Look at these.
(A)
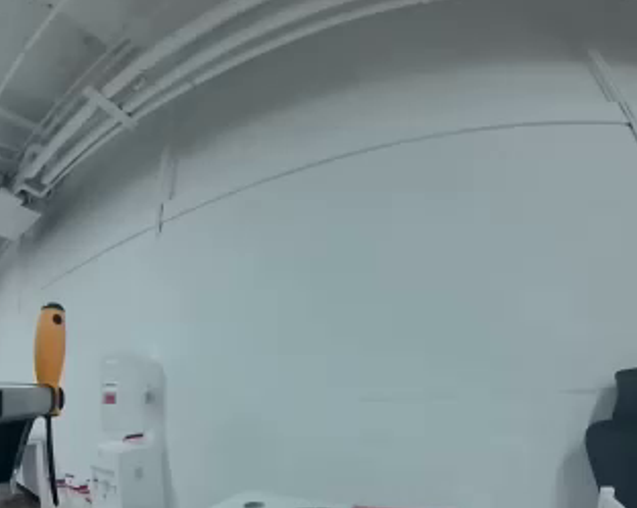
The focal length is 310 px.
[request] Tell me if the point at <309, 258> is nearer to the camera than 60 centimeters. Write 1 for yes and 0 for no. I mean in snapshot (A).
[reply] 0
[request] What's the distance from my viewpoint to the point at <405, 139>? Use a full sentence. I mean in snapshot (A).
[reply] The point at <405, 139> has a depth from the camera of 137.2 centimeters.
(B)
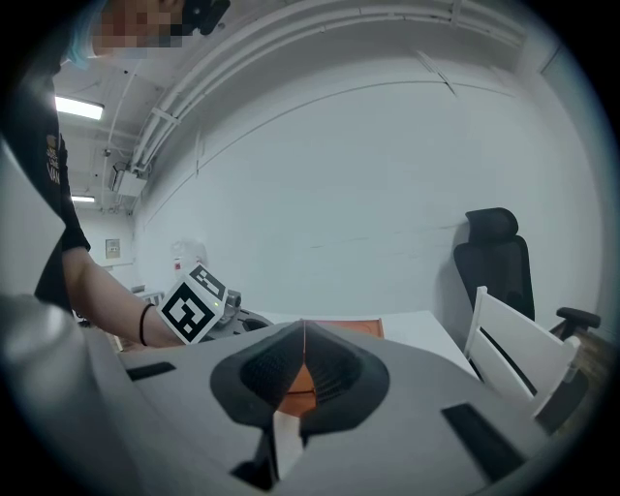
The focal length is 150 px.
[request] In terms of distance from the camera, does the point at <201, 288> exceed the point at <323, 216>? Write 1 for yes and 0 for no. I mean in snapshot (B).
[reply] 0
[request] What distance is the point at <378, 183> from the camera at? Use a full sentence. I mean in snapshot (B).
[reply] The range from the camera to the point at <378, 183> is 73.0 centimeters.
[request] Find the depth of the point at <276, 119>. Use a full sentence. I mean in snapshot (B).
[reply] As far as I can tell, the point at <276, 119> is 92.7 centimeters from the camera.
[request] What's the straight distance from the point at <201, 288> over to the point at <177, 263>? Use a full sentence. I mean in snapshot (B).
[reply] Taking depth into account, the point at <201, 288> and the point at <177, 263> are 144.1 centimeters apart.
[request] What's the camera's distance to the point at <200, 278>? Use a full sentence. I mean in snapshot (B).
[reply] Seen from the camera, the point at <200, 278> lies at a depth of 15.1 centimeters.
